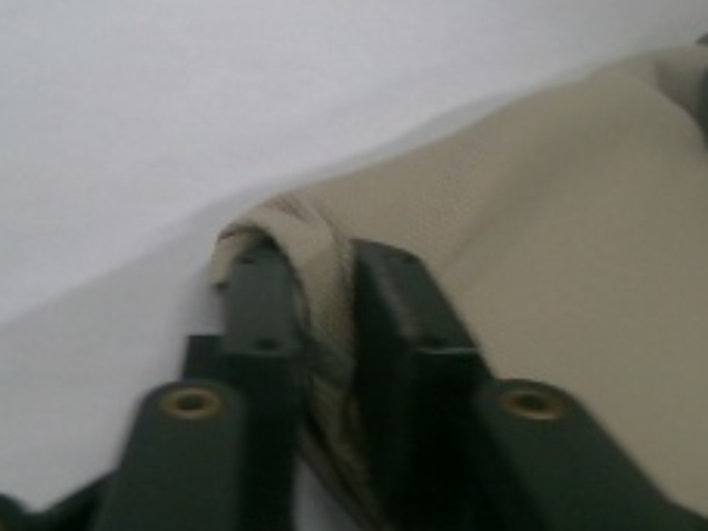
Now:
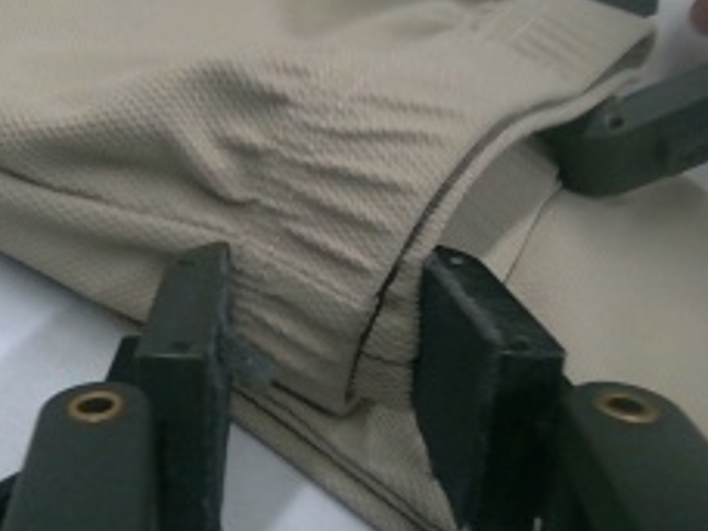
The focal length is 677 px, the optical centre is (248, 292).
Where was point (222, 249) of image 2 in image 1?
moved
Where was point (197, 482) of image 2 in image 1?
on the gripper
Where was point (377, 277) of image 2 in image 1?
moved
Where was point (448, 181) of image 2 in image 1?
moved
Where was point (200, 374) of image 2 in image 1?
on the gripper
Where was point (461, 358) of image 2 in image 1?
on the gripper
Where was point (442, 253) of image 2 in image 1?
on the gripper
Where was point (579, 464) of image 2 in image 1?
on the gripper
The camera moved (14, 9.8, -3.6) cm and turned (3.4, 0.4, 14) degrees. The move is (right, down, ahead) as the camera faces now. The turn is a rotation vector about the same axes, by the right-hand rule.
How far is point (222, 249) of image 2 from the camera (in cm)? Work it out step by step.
Match in image 1: it moved, so can't triangulate
Depth by eye ≈ 9.9 cm
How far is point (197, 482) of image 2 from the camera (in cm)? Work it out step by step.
Match in image 1: it moves with the camera, so can't triangulate
Depth by eye ≈ 7.5 cm
